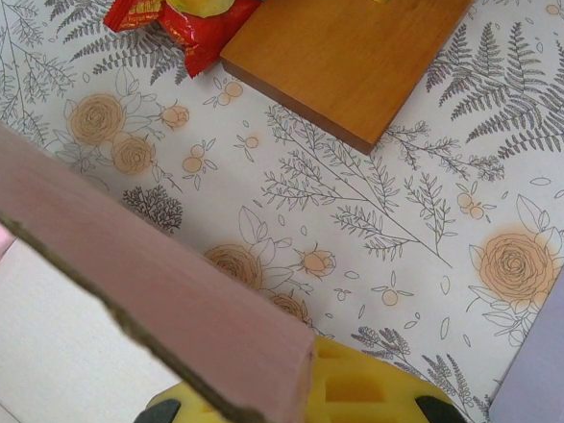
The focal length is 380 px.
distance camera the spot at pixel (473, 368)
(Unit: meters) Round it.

Around 0.21 meters

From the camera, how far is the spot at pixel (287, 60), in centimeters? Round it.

Around 25 centimeters

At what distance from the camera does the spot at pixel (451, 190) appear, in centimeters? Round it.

Around 23 centimeters

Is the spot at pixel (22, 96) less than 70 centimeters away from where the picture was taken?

Yep

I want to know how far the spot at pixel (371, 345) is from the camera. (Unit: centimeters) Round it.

Around 21 centimeters

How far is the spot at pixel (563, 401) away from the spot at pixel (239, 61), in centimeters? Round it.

Around 27 centimeters

